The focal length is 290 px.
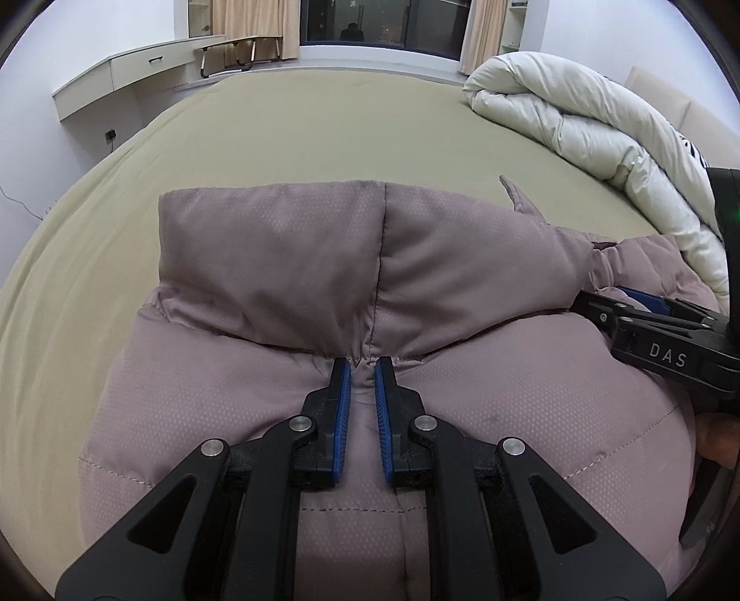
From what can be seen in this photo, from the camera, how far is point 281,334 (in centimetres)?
11.2

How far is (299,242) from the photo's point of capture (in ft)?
0.336

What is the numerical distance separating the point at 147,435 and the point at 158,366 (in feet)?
0.104

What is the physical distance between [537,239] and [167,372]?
171 mm

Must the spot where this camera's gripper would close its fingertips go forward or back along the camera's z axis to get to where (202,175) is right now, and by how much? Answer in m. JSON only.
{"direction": "forward", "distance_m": 0.097}

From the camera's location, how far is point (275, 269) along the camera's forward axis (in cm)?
10.4

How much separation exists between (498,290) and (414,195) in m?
0.054

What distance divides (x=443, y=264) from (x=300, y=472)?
8.9 centimetres

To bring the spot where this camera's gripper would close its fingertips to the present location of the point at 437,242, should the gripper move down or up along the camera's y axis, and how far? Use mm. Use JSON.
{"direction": "up", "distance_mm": 57}

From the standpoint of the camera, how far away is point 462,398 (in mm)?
100

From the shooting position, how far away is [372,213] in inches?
4.05

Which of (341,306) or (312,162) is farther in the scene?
(312,162)

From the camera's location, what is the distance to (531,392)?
9.2 cm

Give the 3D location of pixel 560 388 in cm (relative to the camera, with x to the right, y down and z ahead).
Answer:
(7.9, 3.6, 9.0)

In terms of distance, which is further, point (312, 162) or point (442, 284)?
point (312, 162)

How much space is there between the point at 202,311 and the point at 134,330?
0.041 meters

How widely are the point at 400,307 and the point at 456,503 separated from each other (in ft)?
0.257

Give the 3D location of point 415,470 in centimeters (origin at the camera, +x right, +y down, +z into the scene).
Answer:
(1.4, 4.5, 6.4)

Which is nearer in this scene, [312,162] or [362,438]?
[362,438]

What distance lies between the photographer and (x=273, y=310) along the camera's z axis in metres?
0.108

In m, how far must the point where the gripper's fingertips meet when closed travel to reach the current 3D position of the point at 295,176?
0.176

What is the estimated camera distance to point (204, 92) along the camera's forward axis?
1.537 ft

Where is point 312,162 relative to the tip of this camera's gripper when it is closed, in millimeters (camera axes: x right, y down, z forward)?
(-45, -160, 108)

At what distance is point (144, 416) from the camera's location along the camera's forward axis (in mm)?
75

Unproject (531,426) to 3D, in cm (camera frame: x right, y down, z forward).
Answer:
(6.0, 4.5, 8.2)

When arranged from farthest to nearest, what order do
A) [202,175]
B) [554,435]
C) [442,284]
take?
[202,175]
[442,284]
[554,435]

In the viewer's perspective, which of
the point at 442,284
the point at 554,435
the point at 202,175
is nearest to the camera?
the point at 554,435
